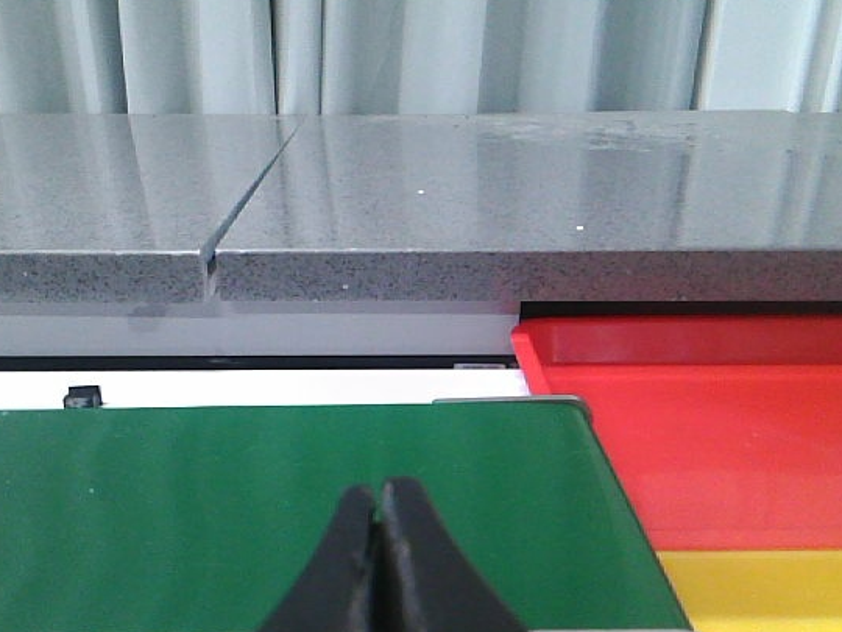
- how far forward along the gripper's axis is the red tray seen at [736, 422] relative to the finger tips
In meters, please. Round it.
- 0.33m.
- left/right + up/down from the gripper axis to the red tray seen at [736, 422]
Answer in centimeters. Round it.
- Right 23cm, down 15cm.
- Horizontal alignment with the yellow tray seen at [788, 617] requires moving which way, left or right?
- Right.
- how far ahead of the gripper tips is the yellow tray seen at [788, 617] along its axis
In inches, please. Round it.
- 7in.
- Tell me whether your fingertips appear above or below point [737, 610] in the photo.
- Above.
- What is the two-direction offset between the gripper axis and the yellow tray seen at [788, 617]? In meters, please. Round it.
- Right 0.18m, down 0.16m.
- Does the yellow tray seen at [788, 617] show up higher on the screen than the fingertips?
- No.
